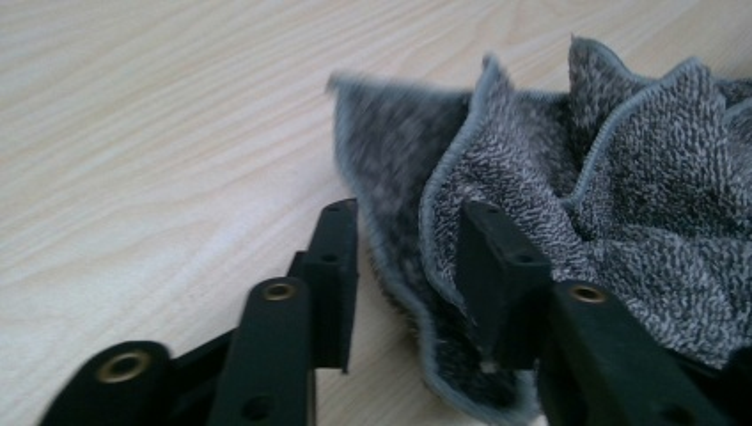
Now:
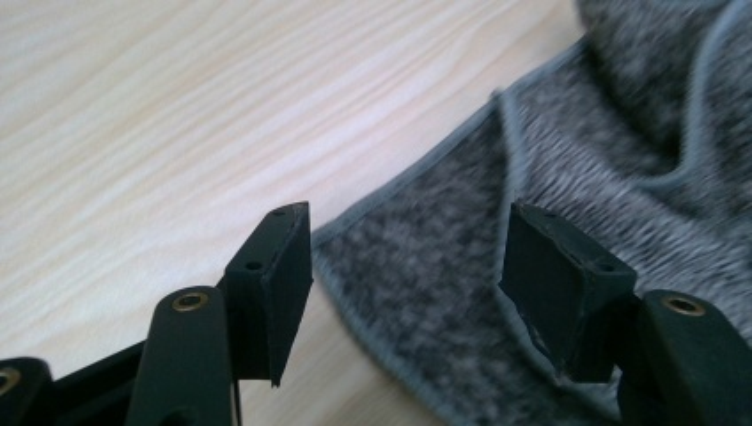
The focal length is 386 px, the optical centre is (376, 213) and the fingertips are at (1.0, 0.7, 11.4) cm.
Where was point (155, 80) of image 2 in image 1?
[139, 74]
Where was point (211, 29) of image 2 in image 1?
[195, 34]
